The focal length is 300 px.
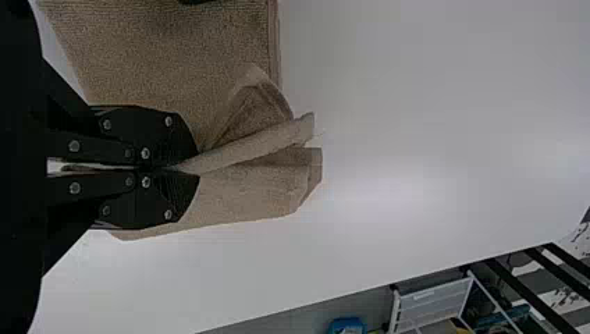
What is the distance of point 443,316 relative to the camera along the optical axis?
2031 mm

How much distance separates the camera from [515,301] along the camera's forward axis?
2.270 m

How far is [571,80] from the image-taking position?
0.401 metres

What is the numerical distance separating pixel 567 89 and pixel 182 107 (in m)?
0.493

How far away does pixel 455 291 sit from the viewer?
1.938m

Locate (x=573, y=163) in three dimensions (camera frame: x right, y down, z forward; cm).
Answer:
(44.3, -0.3, 48.3)

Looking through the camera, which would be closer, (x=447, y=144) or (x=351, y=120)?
(x=351, y=120)

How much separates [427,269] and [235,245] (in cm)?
33.5

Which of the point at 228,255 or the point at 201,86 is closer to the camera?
the point at 201,86

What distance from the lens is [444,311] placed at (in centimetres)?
200.9

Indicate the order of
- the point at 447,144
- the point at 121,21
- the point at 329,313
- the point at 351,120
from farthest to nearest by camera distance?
1. the point at 329,313
2. the point at 447,144
3. the point at 351,120
4. the point at 121,21

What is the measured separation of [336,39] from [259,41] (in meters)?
0.076

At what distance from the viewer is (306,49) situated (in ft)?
0.972

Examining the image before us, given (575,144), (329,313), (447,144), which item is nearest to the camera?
(447,144)

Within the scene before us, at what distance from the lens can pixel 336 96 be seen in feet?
1.073

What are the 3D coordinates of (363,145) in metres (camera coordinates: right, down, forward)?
(0.078, -0.024, 0.365)

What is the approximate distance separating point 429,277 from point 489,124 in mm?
1808

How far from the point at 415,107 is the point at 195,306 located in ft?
1.278

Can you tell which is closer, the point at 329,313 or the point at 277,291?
the point at 277,291

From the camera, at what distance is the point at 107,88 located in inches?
10.64

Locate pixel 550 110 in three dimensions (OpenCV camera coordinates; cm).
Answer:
(35.0, -7.7, 41.8)

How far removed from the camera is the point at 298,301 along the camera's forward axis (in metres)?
0.464

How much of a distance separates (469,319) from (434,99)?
7.958ft
